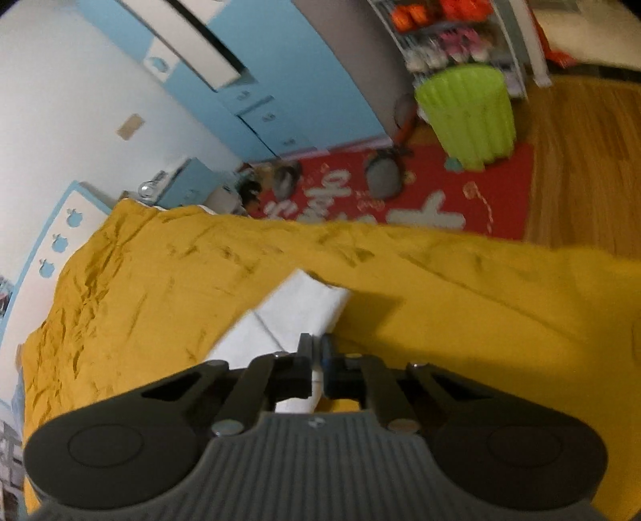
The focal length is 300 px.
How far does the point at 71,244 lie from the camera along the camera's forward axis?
4.300 feet

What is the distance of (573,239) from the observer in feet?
1.938

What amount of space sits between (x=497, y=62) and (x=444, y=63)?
0.265 m

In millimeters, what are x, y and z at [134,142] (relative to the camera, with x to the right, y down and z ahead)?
(-1154, -824, 1513)

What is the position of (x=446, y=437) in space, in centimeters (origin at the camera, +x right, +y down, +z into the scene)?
(2.7, 3.4, 5.1)

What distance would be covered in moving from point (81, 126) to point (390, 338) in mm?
2057

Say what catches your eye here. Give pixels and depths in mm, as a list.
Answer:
- sleeve (297, 309): 217 mm

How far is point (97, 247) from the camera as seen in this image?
1078 mm

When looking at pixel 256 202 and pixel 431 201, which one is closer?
pixel 431 201

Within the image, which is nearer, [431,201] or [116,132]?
[431,201]

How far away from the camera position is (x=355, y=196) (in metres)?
1.202

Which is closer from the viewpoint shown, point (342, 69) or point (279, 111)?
point (342, 69)

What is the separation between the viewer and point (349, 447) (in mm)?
52

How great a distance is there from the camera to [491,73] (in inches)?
29.01

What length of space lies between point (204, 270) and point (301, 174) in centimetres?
130.2

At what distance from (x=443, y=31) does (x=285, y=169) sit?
1.090 meters

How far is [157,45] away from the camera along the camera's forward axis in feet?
3.709

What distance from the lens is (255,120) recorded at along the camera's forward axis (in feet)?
4.975
